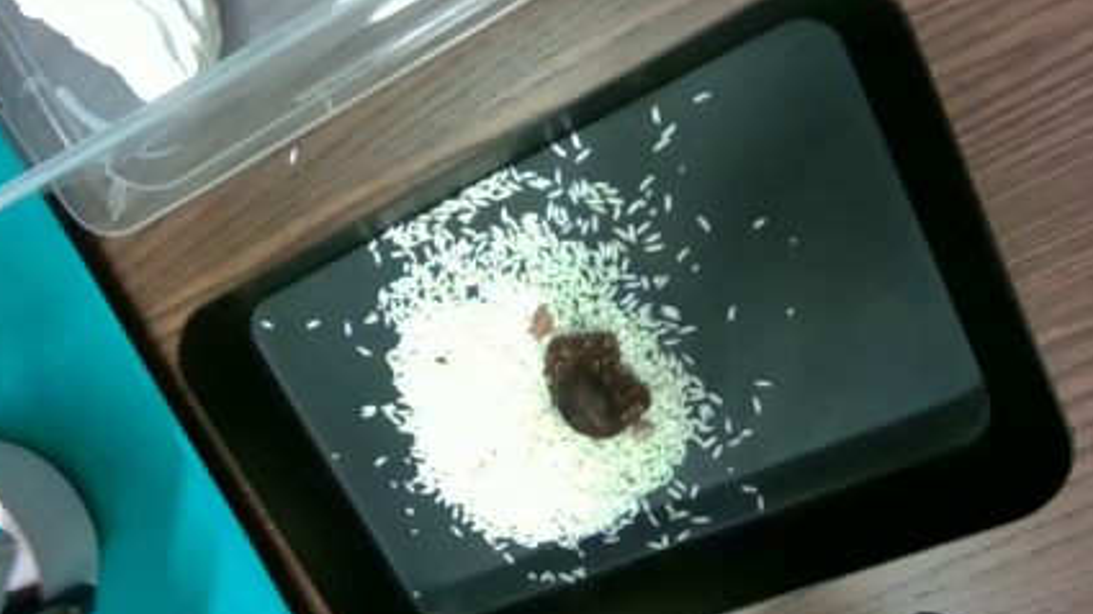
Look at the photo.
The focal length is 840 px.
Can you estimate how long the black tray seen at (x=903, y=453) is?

The actual length of the black tray seen at (x=903, y=453) is close to 28.4 cm.

